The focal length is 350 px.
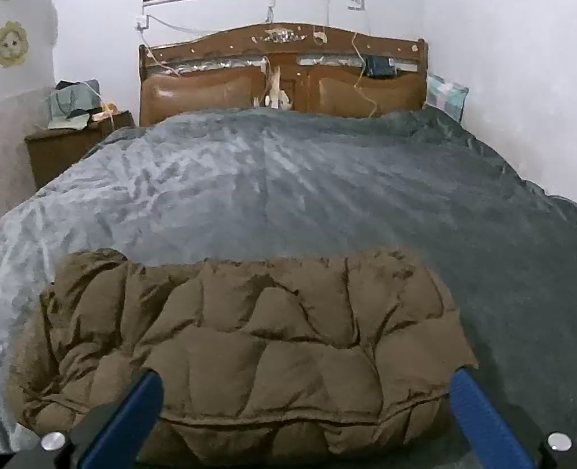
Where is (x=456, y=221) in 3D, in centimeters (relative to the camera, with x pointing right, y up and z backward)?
(42.6, 4.1, -82.5)

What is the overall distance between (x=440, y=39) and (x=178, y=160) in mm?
1700

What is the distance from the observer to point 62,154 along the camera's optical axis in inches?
72.20

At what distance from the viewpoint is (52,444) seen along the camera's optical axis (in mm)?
62

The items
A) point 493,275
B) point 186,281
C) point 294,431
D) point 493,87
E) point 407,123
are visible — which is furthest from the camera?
point 407,123

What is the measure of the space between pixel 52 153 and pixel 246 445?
7.439ft

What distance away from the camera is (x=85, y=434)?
0.071 metres

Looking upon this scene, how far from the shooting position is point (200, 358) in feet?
0.993

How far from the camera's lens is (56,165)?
6.094 feet

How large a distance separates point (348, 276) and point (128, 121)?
2.233m

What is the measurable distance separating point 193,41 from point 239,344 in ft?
7.370

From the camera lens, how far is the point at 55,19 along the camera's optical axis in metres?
1.776

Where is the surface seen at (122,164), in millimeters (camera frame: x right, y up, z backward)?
(-675, 294, -1296)

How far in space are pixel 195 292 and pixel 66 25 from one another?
8.637 feet

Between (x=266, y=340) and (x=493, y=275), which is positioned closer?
(x=266, y=340)

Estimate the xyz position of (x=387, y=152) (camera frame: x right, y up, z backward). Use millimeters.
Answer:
(401, 341, -1379)

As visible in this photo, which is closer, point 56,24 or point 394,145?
point 394,145

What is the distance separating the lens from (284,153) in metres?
1.371

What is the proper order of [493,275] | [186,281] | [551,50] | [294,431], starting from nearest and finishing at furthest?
[294,431] → [186,281] → [493,275] → [551,50]

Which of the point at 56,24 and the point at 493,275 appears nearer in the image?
the point at 493,275

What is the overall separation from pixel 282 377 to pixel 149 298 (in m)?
0.191

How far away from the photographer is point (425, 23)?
1942 millimetres

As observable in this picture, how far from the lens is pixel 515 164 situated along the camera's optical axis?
1214 mm
